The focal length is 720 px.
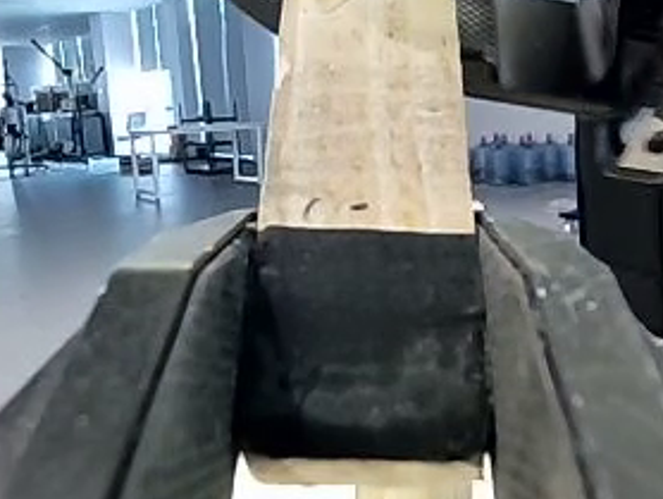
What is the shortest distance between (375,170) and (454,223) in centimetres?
1.4

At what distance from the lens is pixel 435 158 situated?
0.319 feet

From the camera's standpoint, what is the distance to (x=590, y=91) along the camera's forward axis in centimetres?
15.0

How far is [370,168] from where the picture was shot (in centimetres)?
9.6

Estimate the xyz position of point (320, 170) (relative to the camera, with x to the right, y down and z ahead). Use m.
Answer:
(-0.001, -0.011, 0.096)

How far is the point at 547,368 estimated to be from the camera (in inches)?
2.35

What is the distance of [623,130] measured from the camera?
6.01 inches

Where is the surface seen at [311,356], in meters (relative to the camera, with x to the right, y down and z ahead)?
(-0.002, 0.012, 0.085)

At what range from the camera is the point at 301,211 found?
9.2 centimetres

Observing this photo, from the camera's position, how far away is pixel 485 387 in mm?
82

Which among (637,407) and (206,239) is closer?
(637,407)

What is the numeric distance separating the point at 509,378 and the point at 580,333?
12 millimetres

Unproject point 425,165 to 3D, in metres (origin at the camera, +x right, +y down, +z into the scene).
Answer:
(0.013, -0.011, 0.097)

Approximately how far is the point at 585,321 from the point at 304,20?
0.236 ft

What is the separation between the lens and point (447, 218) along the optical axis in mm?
90

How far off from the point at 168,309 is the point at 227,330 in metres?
0.01

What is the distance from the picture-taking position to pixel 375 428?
0.08 m

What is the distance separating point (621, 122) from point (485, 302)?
9.0 cm
